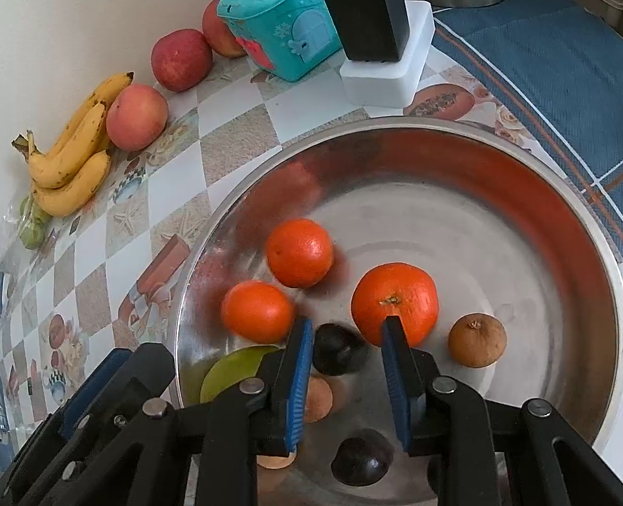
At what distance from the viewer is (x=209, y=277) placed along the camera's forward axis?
18.2 cm

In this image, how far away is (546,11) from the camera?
183 millimetres

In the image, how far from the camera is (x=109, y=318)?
23.9 cm

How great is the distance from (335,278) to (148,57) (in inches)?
15.53

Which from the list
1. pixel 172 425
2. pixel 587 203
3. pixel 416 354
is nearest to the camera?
pixel 172 425

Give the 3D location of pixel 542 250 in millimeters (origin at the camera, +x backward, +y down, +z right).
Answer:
(-129, -1, 114)

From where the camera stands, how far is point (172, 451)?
0.06m

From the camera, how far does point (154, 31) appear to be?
0.993 feet

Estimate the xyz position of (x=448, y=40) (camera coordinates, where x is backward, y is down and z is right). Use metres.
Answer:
(-0.207, -0.181, 0.111)

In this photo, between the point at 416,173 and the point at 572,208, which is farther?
the point at 416,173

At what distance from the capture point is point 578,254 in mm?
109

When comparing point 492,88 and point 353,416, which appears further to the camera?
point 492,88

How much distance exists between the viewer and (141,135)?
276 mm

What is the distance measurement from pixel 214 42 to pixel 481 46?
0.26 metres

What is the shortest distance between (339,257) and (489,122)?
0.13m

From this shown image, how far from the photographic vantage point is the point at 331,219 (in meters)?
0.19

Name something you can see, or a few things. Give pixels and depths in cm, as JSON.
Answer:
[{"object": "dark plum", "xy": [338, 348], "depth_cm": 14.5}]

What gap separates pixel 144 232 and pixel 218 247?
0.12 m
